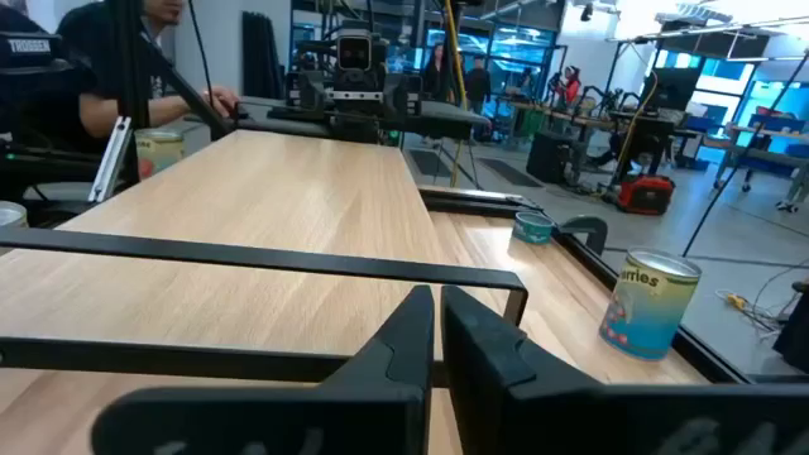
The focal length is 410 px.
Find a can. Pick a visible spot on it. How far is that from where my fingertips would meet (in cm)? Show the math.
Where the fingertips would meet: at (441, 300), depth: about 10.9 cm
Can: at (659, 279), depth: about 38.9 cm
Forward = object depth - fingertip depth = 38.9 - 10.9 = 28.0 cm
Right of the fingertips: about 23.5 cm
Down from the fingertips: about 2.9 cm
Total distance = sqrt(forward^2 + right^2 + down^2) = sqrt(28.0^2 + 23.5^2 + 2.9^2) = 36.7 cm
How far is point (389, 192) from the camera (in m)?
0.326
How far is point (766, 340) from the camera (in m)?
2.257
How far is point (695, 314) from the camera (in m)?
2.455
